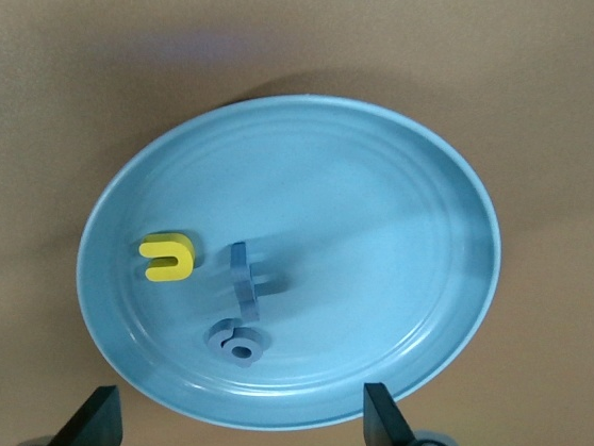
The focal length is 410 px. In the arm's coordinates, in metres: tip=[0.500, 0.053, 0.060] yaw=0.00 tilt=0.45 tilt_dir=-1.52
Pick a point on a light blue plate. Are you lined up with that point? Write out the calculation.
Light blue plate: at (384, 227)
Spot straight below the gripper: (245, 305)
Error right in the image ≈ 0.068 m
Error up in the image ≈ 0.036 m
Image right, in the arm's axes = (cos(yaw), sin(yaw)) = (cos(0.00), sin(0.00)) = (1.000, 0.000)
Image up, in the arm's axes = (-sin(yaw), cos(yaw)) = (0.000, 1.000)
Move = error right · image right + error up · image up = 0.068 · (1.000, 0.000) + 0.036 · (0.000, 1.000) = (0.068, 0.036) m
New position = tip + move = (0.500, 0.053) + (0.068, 0.036) = (0.568, 0.089) m
Distance to move = √(0.068² + 0.036²) = 0.077 m
Lined up (within 0.02 m)? 0.077 ≥ 0.02, so no
